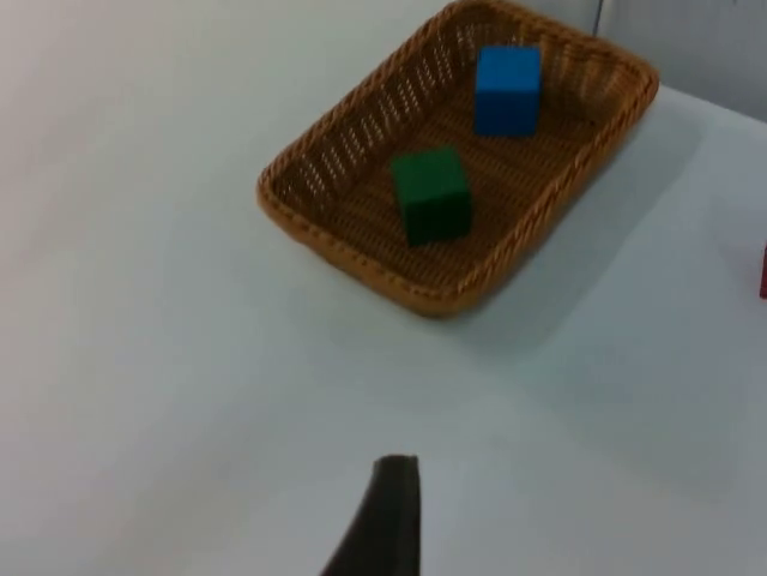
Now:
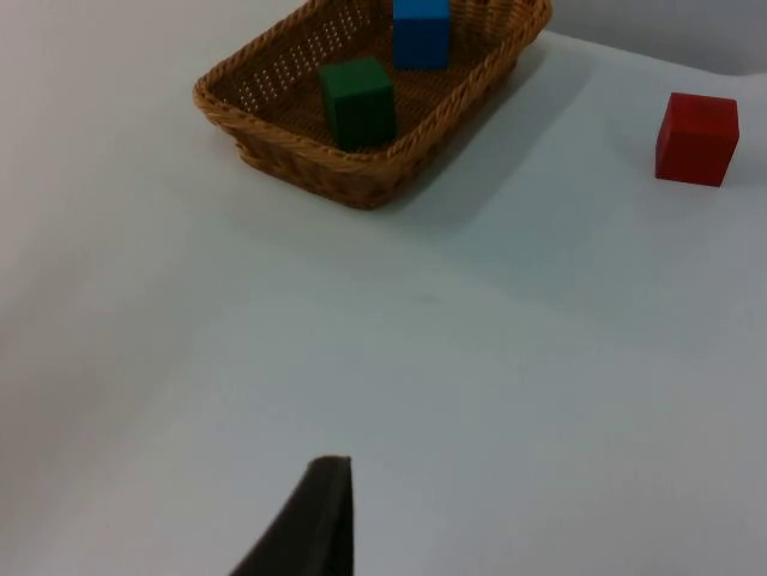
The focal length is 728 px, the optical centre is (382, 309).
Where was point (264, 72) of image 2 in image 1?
[332, 150]
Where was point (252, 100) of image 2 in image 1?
[318, 181]
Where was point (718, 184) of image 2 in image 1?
out of view
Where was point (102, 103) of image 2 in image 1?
[166, 164]
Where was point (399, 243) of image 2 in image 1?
[467, 367]
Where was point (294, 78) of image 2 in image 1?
[364, 150]
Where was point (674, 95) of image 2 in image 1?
out of view
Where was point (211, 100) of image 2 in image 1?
[274, 203]
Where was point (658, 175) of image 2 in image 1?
[762, 295]
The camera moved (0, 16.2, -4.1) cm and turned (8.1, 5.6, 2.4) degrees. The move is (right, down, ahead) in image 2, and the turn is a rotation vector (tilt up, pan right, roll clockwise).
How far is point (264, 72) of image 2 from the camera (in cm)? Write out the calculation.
Match in image 1: (332, 150)
Lens distortion: small
Corrected for the turn = (332, 150) rotated by (-8.1, -5.6, -2.4) degrees = (257, 258)
Shift in y = 258 - 72 = 186 px
Pixels from centre = 258 - 309 = -51 px
Depth = (focal length · move down - pixels from centre · move ahead) / shift = (728 · 16.2 - (-51) · (-4.1)) / 186 = (11793.6 - 209.1) / 186 = 11584.5 / 186 = 62.3 cm
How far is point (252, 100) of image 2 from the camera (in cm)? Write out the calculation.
Match in image 1: (318, 181)
Lens distortion: small
Corrected for the turn = (318, 181) rotated by (-8.1, -5.6, -2.4) degrees = (244, 288)
Shift in y = 288 - 100 = 188 px
Pixels from centre = 288 - 309 = -21 px
Depth = (focal length · move down - pixels from centre · move ahead) / shift = (728 · 16.2 - (-21) · (-4.1)) / 188 = (11793.6 - 86.1) / 188 = 11707.5 / 188 = 62.3 cm
